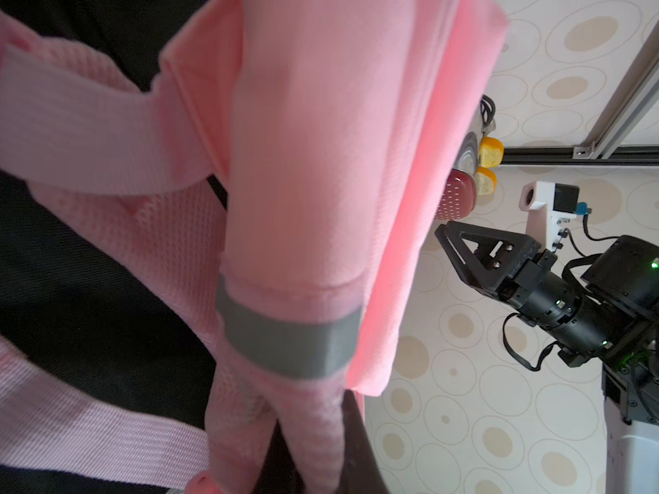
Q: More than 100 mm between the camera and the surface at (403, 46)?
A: No
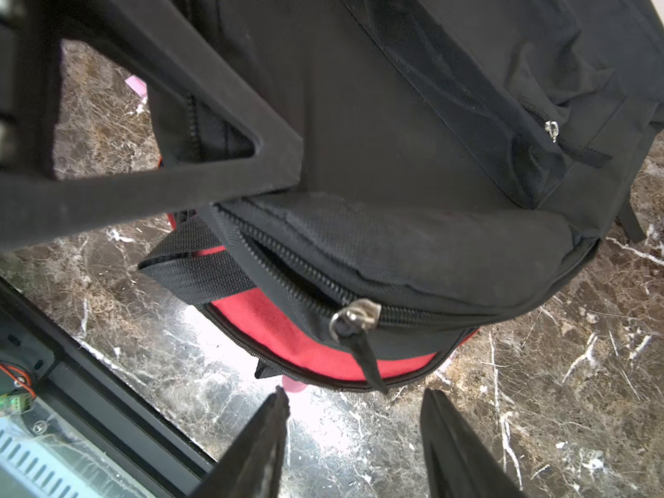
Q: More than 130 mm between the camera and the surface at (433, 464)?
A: No
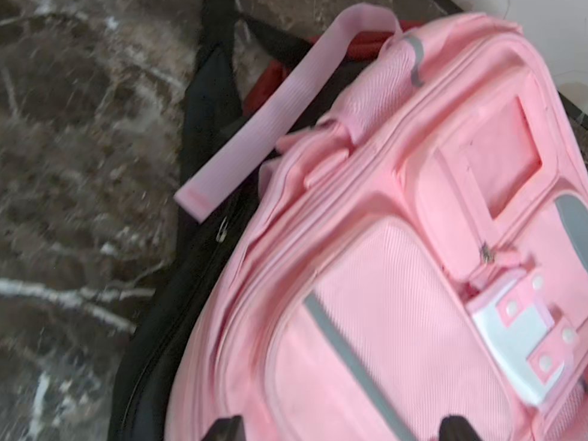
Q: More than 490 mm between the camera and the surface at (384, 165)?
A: No
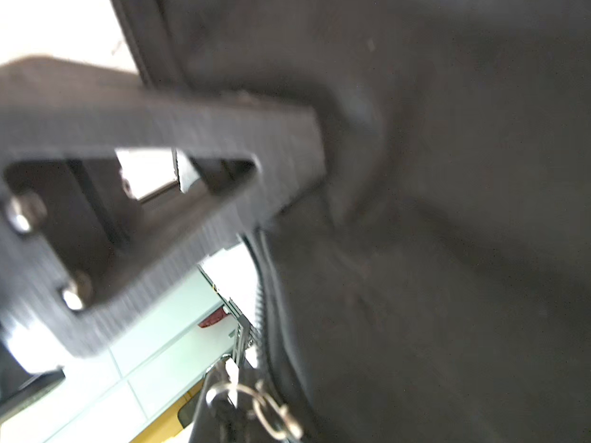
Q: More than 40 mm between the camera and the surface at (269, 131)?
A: Yes
